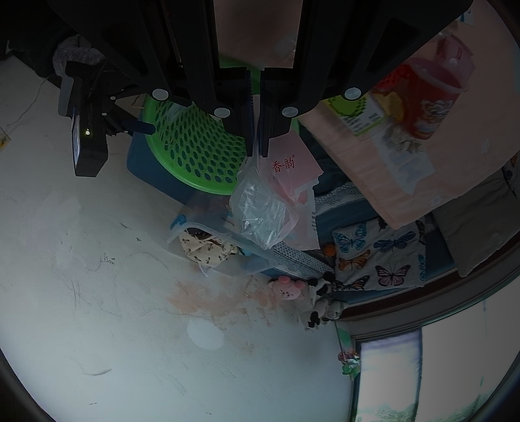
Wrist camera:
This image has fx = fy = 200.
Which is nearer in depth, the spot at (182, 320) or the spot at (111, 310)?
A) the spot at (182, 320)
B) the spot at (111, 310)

B

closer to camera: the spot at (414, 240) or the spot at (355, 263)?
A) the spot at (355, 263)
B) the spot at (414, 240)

B

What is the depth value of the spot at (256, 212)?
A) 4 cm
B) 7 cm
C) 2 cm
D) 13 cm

D

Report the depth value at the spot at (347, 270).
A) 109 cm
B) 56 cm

A

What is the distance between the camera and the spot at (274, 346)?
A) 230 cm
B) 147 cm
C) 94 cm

C

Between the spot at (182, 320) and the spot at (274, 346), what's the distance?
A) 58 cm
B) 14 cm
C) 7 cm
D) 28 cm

A

